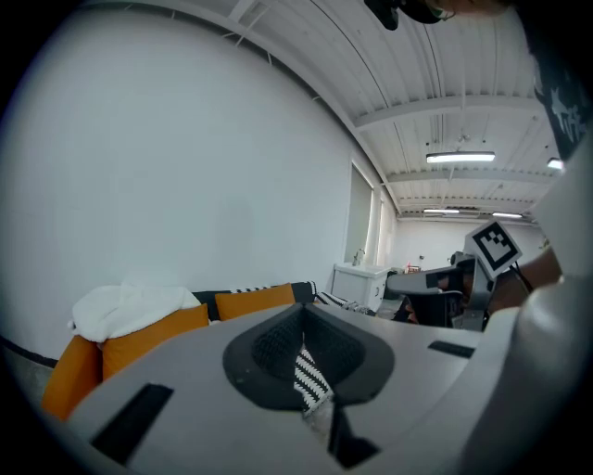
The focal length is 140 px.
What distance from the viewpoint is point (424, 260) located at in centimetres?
445.3

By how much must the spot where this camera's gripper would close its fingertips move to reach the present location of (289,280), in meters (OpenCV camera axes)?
(-0.080, 0.315, 1.042)

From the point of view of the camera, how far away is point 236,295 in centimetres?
71.0

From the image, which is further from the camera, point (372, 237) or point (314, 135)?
point (372, 237)

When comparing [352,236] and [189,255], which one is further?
[352,236]

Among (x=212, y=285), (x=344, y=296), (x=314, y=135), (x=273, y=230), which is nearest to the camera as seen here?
(x=212, y=285)

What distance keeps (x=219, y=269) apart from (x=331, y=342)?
845 mm

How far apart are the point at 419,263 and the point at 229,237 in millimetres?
6579

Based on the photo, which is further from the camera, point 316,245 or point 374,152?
point 374,152

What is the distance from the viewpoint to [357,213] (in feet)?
8.269

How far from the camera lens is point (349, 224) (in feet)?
7.484

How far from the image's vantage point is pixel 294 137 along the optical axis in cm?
109.5

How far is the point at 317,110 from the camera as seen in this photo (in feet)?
4.288

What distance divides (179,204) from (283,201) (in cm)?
69.7

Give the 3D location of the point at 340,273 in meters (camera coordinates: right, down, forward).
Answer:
(0.507, 0.431, 1.603)

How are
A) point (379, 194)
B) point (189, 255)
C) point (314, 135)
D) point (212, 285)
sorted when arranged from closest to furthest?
point (189, 255) < point (212, 285) < point (314, 135) < point (379, 194)

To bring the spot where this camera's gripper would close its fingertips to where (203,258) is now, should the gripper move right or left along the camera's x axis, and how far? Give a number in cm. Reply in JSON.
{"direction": "left", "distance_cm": 53.2}

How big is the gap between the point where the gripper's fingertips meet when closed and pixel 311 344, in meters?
0.034

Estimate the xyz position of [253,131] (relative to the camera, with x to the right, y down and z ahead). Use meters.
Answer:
(-0.316, -0.751, 0.829)

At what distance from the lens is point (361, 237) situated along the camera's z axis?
9.107 feet

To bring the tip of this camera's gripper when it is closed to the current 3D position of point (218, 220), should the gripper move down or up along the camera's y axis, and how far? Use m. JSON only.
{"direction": "up", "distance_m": 0.150}

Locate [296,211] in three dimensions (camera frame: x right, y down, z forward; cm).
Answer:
(-1.7, -22.0, 116.3)

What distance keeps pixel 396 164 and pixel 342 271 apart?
2.751m

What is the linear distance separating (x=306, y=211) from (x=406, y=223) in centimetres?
585.5

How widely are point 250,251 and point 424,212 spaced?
6711 millimetres

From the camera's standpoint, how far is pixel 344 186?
1.741 metres

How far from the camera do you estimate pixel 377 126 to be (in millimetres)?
1499
